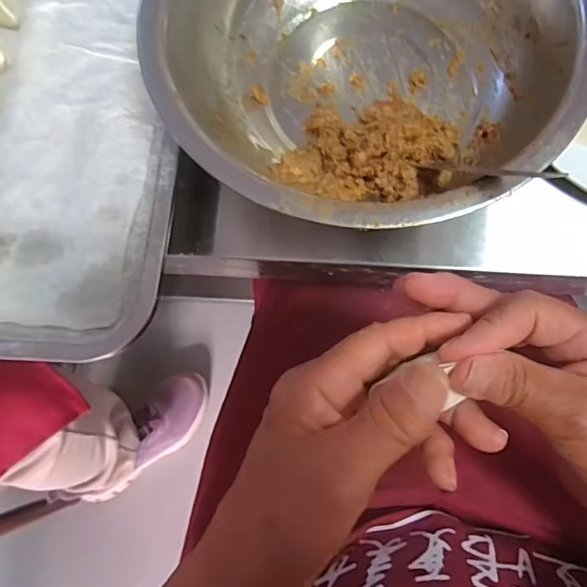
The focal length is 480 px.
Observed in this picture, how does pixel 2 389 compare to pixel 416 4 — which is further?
pixel 2 389

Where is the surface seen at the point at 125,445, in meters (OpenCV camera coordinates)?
(-0.245, 0.223, 0.814)

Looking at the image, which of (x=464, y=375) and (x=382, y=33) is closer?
(x=464, y=375)

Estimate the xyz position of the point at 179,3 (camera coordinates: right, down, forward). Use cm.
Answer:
(-7.3, -19.0, 30.6)

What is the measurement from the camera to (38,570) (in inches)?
39.85

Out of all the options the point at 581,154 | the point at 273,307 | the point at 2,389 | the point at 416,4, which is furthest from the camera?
the point at 2,389

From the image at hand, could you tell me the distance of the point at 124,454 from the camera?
0.812 meters

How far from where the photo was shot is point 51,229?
36.8 centimetres

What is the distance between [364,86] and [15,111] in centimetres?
26.9

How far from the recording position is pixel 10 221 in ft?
1.222

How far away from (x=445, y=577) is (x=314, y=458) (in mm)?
143

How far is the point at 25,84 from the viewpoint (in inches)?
15.38

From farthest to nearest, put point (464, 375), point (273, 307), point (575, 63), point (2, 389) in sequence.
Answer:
point (2, 389)
point (273, 307)
point (575, 63)
point (464, 375)

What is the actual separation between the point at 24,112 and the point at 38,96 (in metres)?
0.016

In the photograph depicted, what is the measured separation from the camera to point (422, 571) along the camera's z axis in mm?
277

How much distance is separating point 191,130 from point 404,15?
21.7 centimetres

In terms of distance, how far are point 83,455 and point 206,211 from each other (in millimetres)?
413

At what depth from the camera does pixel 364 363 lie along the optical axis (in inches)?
8.43

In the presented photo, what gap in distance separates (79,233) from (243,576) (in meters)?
0.263

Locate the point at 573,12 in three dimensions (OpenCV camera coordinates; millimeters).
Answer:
(180, -181, 267)

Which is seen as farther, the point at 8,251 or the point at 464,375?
the point at 8,251

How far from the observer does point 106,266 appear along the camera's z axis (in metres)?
0.354

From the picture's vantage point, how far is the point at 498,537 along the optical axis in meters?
0.295
